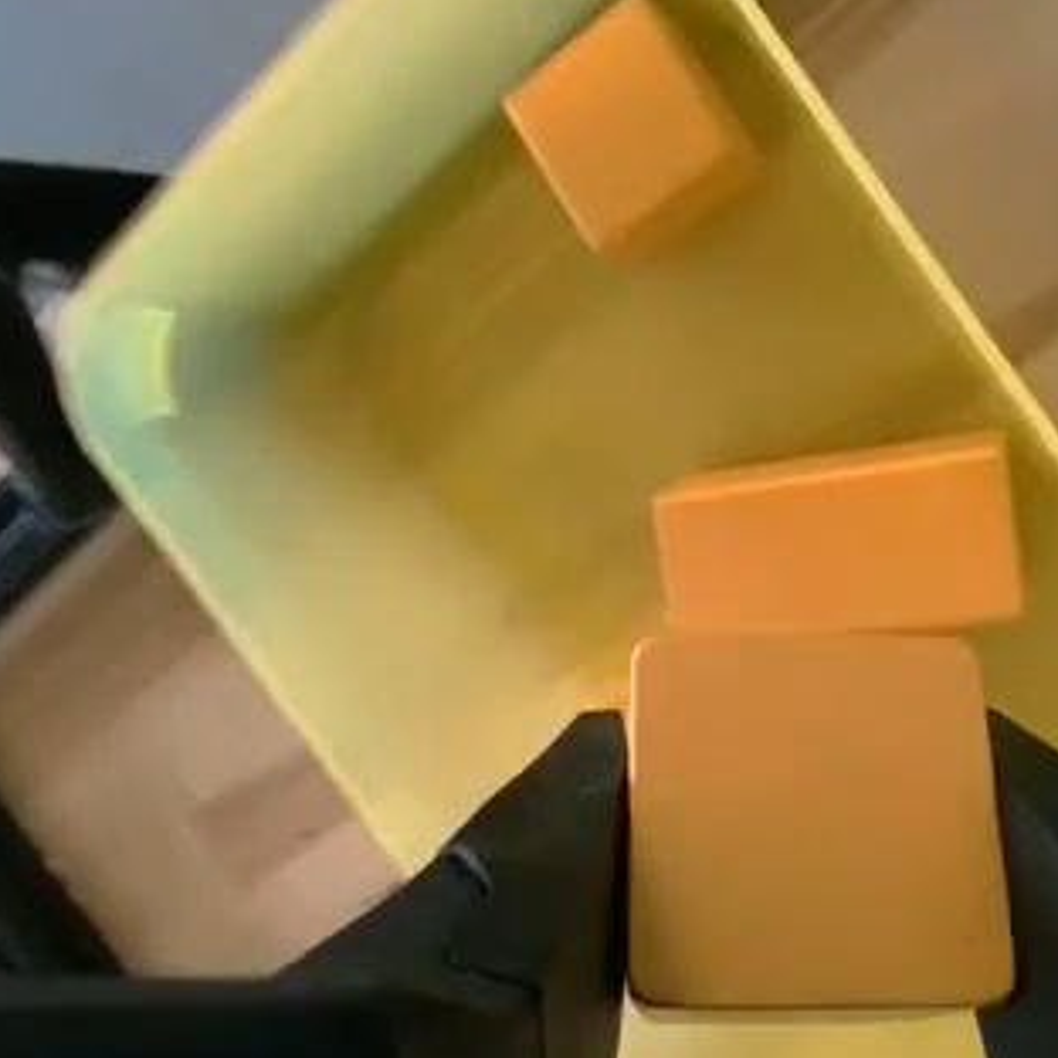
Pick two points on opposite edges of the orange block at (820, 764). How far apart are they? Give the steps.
Physical span: about 3.0 cm
Opposite edges: (820, 635), (820, 1005)
Span in pixels = 1005 - 635 = 370 px
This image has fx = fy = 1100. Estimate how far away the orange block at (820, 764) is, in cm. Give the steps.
Depth = focal length * physical span / span in pixels = 1100 * 3.0 / 370 = 8.9 cm
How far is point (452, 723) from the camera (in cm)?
21.9
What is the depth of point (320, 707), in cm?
18.7
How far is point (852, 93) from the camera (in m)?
0.197
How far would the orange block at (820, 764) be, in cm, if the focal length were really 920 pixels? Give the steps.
Depth = focal length * physical span / span in pixels = 920 * 3.0 / 370 = 7.5 cm
